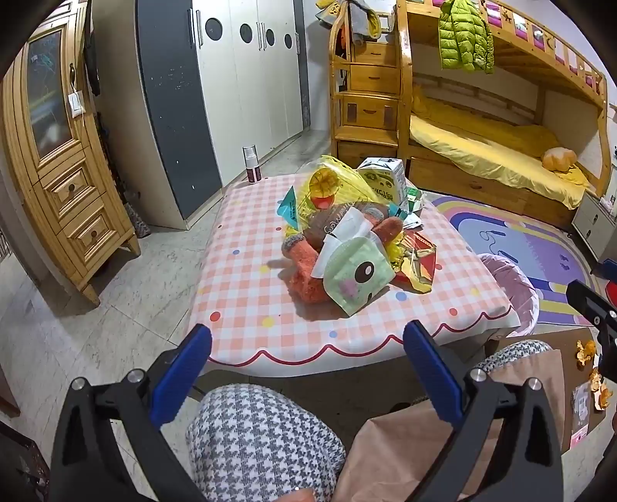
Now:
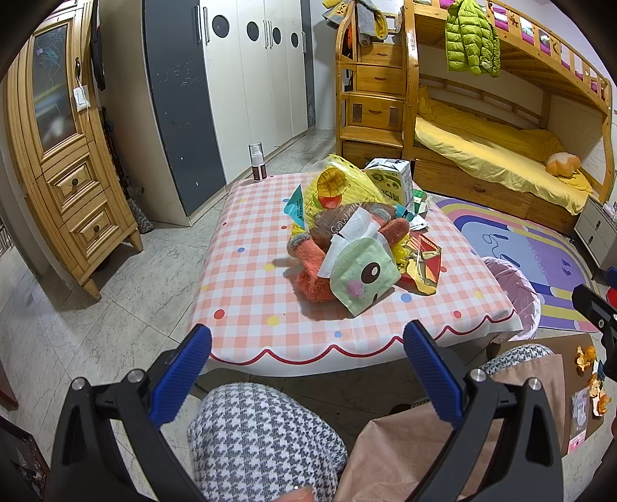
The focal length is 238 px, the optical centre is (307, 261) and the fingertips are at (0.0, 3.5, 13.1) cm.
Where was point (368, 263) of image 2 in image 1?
[362, 262]
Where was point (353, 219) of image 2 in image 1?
[346, 219]
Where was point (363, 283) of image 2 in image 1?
[357, 282]
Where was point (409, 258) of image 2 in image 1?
[404, 256]
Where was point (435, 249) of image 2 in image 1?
[430, 247]
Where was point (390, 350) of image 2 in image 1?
[386, 349]
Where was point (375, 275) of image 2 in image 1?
[368, 274]
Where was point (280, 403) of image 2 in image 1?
[277, 404]
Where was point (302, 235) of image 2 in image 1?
[296, 236]
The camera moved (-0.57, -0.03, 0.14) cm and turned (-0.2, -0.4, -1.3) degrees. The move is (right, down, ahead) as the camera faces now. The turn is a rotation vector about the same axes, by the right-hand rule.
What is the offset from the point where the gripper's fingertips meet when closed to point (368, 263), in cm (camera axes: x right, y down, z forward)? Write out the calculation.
Match in image 1: (362, 262)
Lens distortion: small
With the camera's turn undone = (362, 262) rotated by (0.2, 0.4, 1.3) degrees = (364, 262)
Disparity in x = 364 - 368 = -4 px, too small to triangulate
Estimated depth ≈ 25.4 cm
Right of the camera ≈ 6.7 cm
Down from the camera ≈ 0.2 cm
From the fingertips = (right, down, depth) - fingertips = (6.7, 0.2, 25.4) - (0.0, 3.5, 13.1) = (6.7, -3.3, 12.3) cm
Would the fingertips close on that exact spot? no
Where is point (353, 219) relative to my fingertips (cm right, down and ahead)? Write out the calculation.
Match in image 1: (346, 219)
Lens distortion: small
With the camera's turn undone = (346, 219) rotated by (0.2, 0.4, 1.3) degrees = (349, 219)
Disparity in x = 349 - 353 = -4 px, too small to triangulate
Estimated depth ≈ 24.7 cm
Right of the camera = (x - centre x) × depth / focal length = (353 - 307) × 24.7 / 238 = 4.8 cm
Down from the camera = (y - centre y) × depth / focal length = (219 - 261) × 24.7 / 238 = -4.4 cm
From the fingertips = (right, down, depth) - fingertips = (4.8, -4.4, 24.7) - (0.0, 3.5, 13.1) = (4.8, -7.9, 11.6) cm
Would the fingertips close on that exact spot? no
